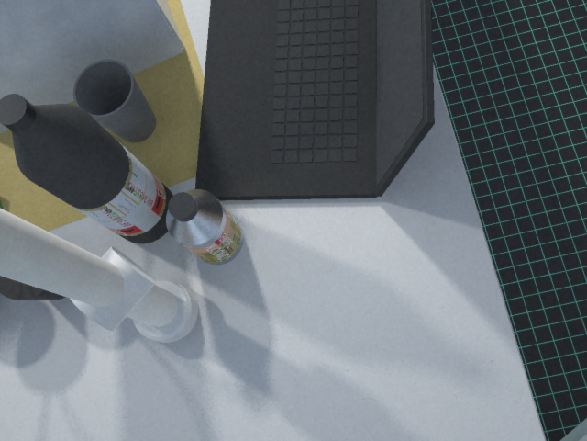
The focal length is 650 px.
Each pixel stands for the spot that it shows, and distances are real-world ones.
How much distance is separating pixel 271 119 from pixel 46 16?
0.299 m

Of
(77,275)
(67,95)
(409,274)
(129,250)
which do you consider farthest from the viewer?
(67,95)

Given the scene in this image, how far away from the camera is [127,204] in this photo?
2.398 feet

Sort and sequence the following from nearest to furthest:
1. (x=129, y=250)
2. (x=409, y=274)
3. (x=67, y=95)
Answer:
(x=409, y=274) → (x=129, y=250) → (x=67, y=95)

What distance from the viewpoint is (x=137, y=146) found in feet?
2.928

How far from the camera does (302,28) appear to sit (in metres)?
0.887

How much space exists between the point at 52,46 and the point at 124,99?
4.50 inches

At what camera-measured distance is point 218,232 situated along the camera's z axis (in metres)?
0.734

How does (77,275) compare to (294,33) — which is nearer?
(77,275)

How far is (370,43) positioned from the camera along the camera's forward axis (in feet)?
2.837

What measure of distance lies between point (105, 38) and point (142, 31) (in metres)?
0.048

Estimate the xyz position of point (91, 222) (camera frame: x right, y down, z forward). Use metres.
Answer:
(-0.273, 0.003, 0.872)

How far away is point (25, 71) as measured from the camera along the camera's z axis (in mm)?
837

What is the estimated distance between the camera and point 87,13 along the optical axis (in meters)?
0.786

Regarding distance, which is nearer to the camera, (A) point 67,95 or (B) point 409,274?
(B) point 409,274

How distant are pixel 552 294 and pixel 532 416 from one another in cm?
67.3

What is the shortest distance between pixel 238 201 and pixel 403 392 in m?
0.315

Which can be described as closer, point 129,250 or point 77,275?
point 77,275

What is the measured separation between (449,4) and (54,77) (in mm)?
1032

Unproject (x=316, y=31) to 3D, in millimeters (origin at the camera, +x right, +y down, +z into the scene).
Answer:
(32, -258, 883)

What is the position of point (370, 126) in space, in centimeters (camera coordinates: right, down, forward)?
(9.9, -12.1, 83.2)

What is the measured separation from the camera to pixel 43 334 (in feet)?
2.749

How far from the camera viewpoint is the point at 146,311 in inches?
27.68
